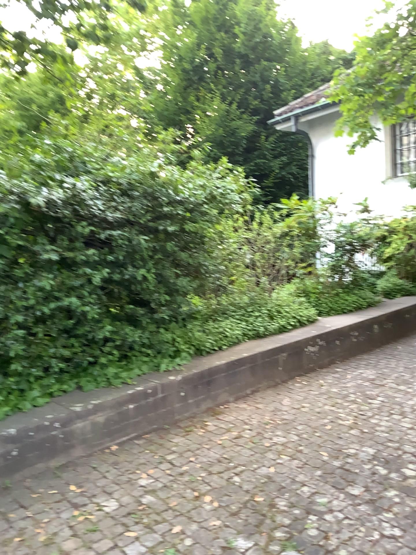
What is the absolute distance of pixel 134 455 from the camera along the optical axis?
3.19m

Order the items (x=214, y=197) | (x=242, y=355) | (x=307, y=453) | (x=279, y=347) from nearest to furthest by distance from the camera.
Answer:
(x=307, y=453) → (x=214, y=197) → (x=242, y=355) → (x=279, y=347)

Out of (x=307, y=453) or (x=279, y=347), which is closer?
(x=307, y=453)

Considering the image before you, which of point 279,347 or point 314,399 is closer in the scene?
point 314,399

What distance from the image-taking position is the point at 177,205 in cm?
386

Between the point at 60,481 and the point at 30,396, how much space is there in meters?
0.68

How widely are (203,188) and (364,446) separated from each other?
2.34 metres

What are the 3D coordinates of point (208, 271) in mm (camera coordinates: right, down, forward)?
(-8, -46, 4320)

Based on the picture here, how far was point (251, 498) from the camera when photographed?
8.63 ft

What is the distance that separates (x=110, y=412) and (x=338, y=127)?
3.37 metres

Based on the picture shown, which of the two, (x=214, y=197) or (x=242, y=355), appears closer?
(x=214, y=197)

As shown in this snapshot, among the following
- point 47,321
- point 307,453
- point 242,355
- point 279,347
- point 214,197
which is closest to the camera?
point 307,453

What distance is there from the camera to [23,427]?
2.97m

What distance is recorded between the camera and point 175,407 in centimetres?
379

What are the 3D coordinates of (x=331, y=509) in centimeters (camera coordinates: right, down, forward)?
(67, 127, 251)

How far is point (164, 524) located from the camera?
2410mm

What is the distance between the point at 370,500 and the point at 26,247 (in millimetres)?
2757

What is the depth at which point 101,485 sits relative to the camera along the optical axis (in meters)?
2.80

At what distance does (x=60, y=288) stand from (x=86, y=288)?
19 cm

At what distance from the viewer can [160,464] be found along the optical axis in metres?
3.06

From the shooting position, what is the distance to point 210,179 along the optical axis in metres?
3.90

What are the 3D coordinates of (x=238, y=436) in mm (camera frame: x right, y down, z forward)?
(222, 1202, 3473)

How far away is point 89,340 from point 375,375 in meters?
2.94
